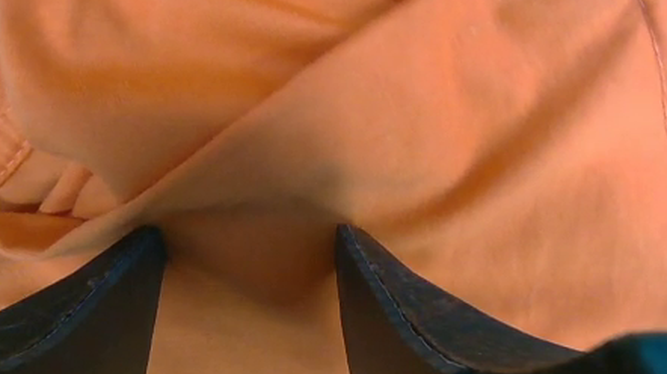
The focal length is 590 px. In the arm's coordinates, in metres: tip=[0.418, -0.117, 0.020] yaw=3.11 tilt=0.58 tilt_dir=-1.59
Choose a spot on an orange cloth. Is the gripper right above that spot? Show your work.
Orange cloth: pixel (388, 29)
Going straight down, the gripper lands at: (248, 237)
Offset right in the picture ≈ 0.033 m
Offset up in the picture ≈ 0.051 m
Picture right, in the arm's axes = (cos(yaw), sin(yaw)) = (cos(3.11), sin(3.11)) = (-1.000, 0.032)
Picture up, in the arm's axes = (-sin(yaw), cos(yaw)) = (-0.032, -1.000)
Move = offset right × picture right + offset up × picture up = 0.033 × (-1.000, 0.032) + 0.051 × (-0.032, -1.000) = (-0.035, -0.050) m
Target = tip + move = (0.418, -0.117) + (-0.035, -0.050) = (0.383, -0.167) m
Distance to move = √((-0.035)² + (-0.050)²) = 0.061 m
Lined up (within 0.02 m)? 0.061 ≥ 0.02, so no
